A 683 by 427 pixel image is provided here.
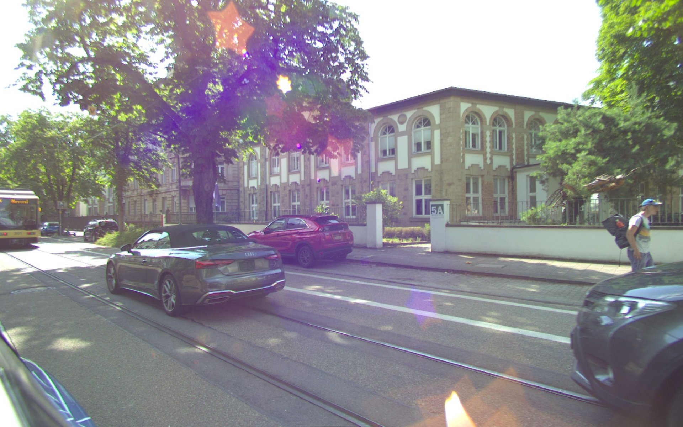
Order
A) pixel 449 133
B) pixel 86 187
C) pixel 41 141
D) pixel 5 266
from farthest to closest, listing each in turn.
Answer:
pixel 86 187 → pixel 41 141 → pixel 449 133 → pixel 5 266

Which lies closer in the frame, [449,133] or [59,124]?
[449,133]

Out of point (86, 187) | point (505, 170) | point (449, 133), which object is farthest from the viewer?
point (86, 187)

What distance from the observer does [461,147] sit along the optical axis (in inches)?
764

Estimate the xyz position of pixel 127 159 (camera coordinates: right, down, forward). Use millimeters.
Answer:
(-14088, -3473, 23949)

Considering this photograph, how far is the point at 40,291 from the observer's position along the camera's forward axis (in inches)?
307

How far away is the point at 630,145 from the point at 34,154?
44.7 metres

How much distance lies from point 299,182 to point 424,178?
10547 mm

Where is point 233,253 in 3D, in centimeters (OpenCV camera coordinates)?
(-149, 58, 513)

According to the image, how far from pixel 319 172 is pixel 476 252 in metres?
15.5

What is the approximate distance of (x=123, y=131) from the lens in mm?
23823

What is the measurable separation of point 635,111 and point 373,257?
1278 centimetres

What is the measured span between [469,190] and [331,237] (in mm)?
13199

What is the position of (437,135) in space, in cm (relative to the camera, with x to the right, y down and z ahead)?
(563, -411, 1966)

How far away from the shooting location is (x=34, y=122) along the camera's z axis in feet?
113

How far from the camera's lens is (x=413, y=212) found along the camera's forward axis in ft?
68.5

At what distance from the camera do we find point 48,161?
108 feet

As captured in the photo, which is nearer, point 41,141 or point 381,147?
point 381,147

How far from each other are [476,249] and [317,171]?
1572 centimetres

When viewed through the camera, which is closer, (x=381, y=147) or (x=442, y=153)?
(x=442, y=153)

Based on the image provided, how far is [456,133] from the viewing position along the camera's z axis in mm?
19146

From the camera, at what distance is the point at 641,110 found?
1400 cm

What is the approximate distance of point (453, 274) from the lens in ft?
30.9
